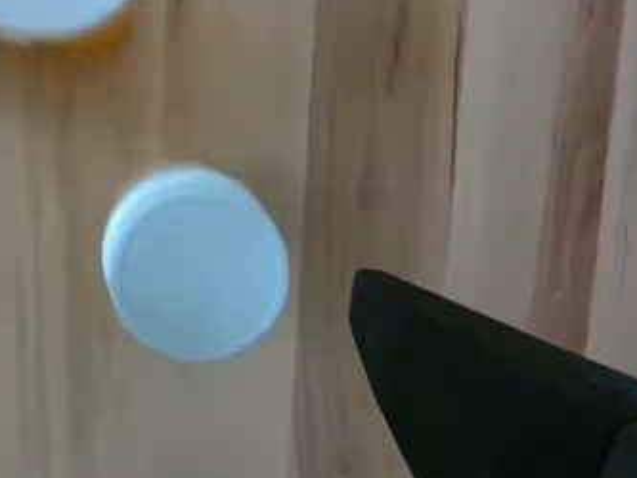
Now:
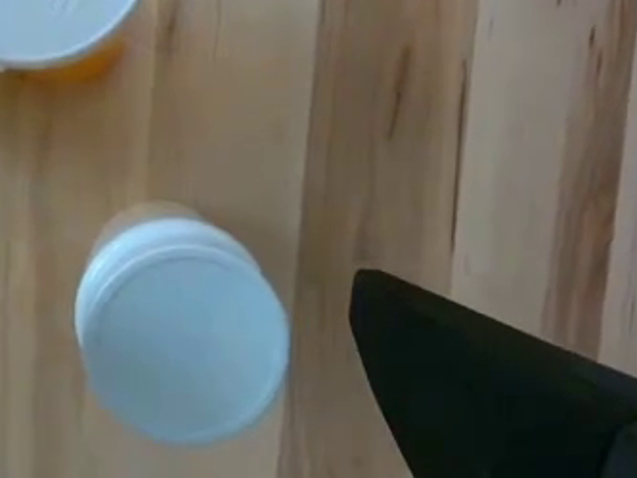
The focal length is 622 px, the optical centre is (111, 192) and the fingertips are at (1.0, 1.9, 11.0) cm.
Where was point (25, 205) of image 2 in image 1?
[52, 165]
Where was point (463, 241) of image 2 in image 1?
[461, 181]
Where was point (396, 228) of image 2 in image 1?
[398, 170]
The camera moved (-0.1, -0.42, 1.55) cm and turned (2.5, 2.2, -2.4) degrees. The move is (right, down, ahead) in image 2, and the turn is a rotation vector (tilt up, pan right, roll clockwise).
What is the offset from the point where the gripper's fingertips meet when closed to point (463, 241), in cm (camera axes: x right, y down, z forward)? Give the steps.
Same point in image 1: (461, 181)
Lens distortion: small
With the camera's turn undone = (461, 181) rotated by (-2.5, -2.2, 2.4) degrees = (430, 222)
Shift in x = 430 - 463 = -33 px
Pixels from centre = 430 - 111 = 319 px
Depth = (focal length × move right - pixels from centre × move ahead) / shift = (622 × (-0.1) - 319 × 1.55) / (-33) = (-62.2 - 494.45) / (-33) = -556.65 / (-33) = 16.9 cm
Right of the camera = (x - centre x) × depth / focal length = (463 - 111) × 16.9 / 622 = 9.6 cm
Down from the camera = (y - centre y) × depth / focal length = (241 - 192) × 16.9 / 622 = 1.3 cm
Offset = (right, down, depth) - fingertips = (9.6, 1.3, 16.9) - (1.0, 1.9, 11.0) = (8.6, -0.6, 5.9) cm
Between the fingers? no
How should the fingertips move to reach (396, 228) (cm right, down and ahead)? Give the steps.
Same point in image 1: (398, 170)
Lens distortion: small
With the camera's turn undone = (398, 170) rotated by (-2.5, -2.2, 2.4) degrees = (370, 209)
Shift in x = 370 - 396 = -26 px
Pixels from centre = 370 - 111 = 259 px
Depth = (focal length × move right - pixels from centre × move ahead) / shift = (622 × (-0.1) - 259 × 1.55) / (-26) = (-62.2 - 401.45) / (-26) = -463.65 / (-26) = 17.8 cm
Right of the camera = (x - centre x) × depth / focal length = (396 - 111) × 17.8 / 622 = 8.2 cm
Down from the camera = (y - centre y) × depth / focal length = (228 - 192) × 17.8 / 622 = 1.0 cm
Offset = (right, down, depth) - fingertips = (8.2, 1.0, 17.8) - (1.0, 1.9, 11.0) = (7.2, -0.9, 6.8) cm
Between the fingers? no
